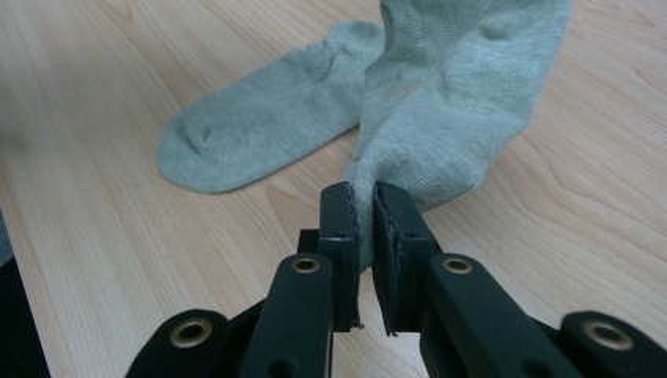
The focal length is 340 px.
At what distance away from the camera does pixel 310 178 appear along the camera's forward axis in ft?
0.64

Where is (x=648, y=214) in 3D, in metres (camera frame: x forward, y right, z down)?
(0.171, 0.159, 0.013)

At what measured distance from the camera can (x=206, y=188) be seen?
193 mm

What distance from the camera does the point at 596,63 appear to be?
22.4 cm

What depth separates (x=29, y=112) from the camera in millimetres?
234

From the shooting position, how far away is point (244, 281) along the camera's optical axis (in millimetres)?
167

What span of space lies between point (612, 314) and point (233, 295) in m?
0.17

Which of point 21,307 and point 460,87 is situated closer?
point 460,87

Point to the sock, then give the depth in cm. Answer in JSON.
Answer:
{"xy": [449, 101], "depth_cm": 13.6}

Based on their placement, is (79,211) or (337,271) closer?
(337,271)

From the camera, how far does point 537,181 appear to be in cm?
18.4

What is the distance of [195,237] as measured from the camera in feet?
0.59

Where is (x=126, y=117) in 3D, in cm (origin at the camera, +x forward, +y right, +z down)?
(22.6, -13.7, -4.7)

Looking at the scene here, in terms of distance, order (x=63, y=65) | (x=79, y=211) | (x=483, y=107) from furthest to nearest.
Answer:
(x=63, y=65), (x=79, y=211), (x=483, y=107)

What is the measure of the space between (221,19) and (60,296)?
0.726 ft

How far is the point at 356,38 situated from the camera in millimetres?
245

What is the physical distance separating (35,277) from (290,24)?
229 mm

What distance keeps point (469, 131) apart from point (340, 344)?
0.10 meters
